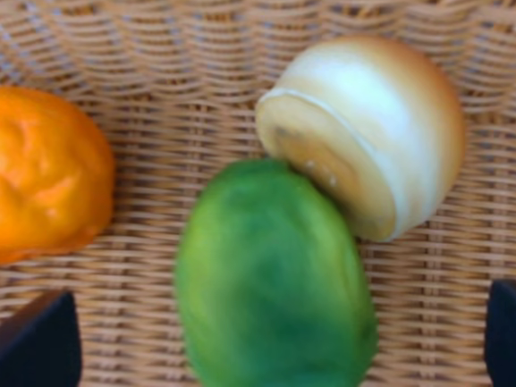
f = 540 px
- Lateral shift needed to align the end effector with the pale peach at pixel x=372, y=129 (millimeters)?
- right by 28 millimeters
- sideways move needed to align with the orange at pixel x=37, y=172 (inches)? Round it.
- left by 3 inches
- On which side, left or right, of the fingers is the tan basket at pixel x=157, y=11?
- left
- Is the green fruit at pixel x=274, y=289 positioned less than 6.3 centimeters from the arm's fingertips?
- yes
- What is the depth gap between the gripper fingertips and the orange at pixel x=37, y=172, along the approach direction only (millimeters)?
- 53 millimeters
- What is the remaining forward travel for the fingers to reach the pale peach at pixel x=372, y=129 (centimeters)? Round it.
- 5 centimeters
